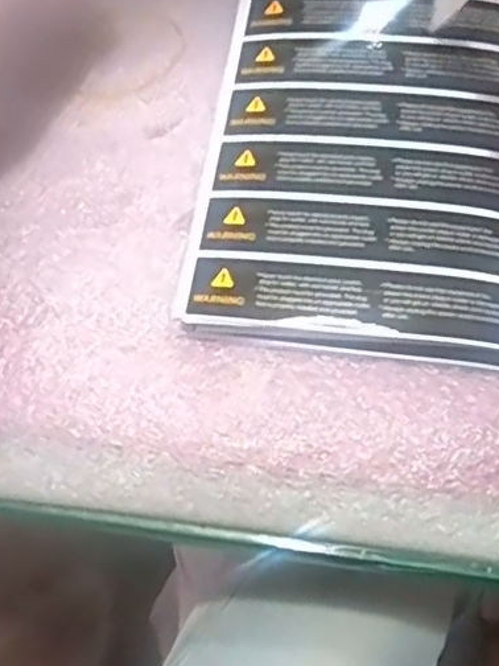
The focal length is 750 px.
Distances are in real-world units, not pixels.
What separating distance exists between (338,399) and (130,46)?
0.674 ft

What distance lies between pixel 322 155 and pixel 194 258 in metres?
0.068

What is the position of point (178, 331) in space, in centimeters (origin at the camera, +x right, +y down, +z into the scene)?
(-2.8, -0.1, 30.0)

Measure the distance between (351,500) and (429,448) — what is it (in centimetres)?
3.4

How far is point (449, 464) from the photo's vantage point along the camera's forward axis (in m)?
0.265

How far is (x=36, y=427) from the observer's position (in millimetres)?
287

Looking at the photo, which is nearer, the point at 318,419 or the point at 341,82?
the point at 318,419

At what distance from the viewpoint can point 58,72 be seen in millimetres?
361

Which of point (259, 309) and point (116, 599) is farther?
point (116, 599)

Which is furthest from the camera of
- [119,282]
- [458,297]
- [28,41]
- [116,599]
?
[116,599]

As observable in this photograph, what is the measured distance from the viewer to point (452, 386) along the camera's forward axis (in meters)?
0.278

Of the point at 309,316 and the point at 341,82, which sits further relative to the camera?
the point at 341,82

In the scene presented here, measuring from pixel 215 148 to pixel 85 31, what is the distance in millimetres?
109

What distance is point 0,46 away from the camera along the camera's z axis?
36.7cm

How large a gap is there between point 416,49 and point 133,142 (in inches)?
5.15

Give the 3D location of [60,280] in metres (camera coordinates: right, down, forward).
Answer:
(-0.077, -0.021, 0.308)

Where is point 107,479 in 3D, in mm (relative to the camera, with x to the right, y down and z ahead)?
(-53, 55, 282)

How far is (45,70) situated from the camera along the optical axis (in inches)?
14.21

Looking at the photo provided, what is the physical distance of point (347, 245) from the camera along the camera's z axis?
285 millimetres

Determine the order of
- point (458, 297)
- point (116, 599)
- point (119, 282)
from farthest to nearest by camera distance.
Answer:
point (116, 599) > point (119, 282) > point (458, 297)

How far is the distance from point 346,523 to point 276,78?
189 millimetres

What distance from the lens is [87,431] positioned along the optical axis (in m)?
0.284

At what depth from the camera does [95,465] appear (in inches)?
11.15
